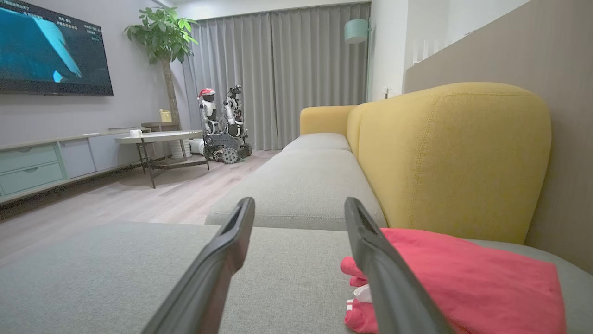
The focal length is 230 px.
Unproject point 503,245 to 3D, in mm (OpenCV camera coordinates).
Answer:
(427, 123, 461)

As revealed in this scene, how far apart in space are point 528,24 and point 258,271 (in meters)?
0.888

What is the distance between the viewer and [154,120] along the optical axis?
2946 mm

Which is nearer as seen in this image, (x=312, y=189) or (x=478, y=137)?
(x=478, y=137)

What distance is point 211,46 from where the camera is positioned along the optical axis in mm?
3518

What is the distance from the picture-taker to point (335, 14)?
10.411 feet

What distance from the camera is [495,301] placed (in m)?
0.203

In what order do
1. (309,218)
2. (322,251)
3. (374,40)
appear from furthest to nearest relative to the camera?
(374,40) > (309,218) > (322,251)

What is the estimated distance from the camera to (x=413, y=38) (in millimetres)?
1550

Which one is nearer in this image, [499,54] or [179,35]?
[499,54]

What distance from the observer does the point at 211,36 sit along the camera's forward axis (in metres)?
3.477

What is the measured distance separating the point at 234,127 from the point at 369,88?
6.185ft

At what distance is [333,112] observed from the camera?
271.9 cm

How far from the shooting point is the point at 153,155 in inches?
109.23

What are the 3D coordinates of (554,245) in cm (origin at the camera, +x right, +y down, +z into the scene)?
(56.9, 13.2, 48.0)

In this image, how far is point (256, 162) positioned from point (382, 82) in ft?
5.628

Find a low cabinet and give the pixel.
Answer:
(28, 167)

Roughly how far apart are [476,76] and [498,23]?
0.560 feet
